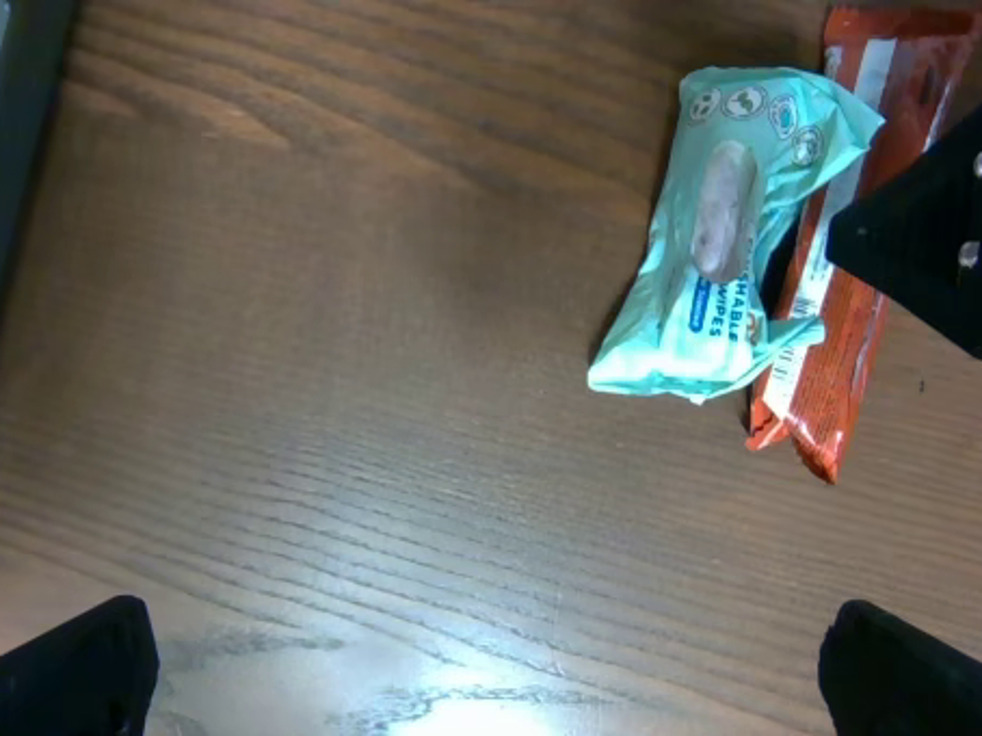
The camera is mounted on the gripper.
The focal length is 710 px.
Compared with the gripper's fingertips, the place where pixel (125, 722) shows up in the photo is lower.
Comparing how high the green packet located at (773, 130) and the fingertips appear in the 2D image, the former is higher.
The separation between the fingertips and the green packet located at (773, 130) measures 196 mm.
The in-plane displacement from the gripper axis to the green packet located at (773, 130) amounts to 93 mm to the right and 49 mm up.
